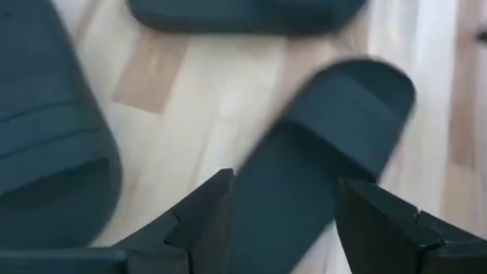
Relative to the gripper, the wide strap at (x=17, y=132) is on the left.
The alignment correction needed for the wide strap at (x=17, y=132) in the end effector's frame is 6.4 in to the left and 0.9 in down.
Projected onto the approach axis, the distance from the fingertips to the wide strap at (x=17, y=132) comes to 3.9 in.
